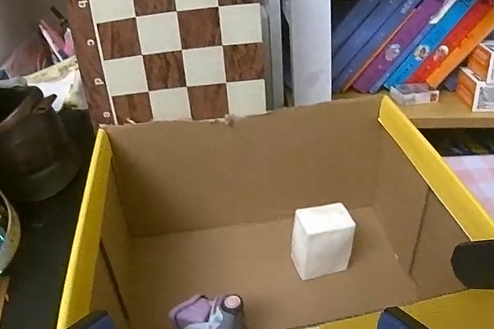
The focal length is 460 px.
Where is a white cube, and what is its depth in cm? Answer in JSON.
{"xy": [322, 241], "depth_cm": 34.4}
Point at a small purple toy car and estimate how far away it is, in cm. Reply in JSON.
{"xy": [208, 319], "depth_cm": 29.3}
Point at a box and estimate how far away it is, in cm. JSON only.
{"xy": [422, 147], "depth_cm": 30.8}
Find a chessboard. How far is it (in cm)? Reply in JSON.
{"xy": [173, 19], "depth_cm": 31.7}
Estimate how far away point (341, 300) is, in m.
0.349
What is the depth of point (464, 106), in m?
0.520
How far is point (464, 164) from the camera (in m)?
0.494
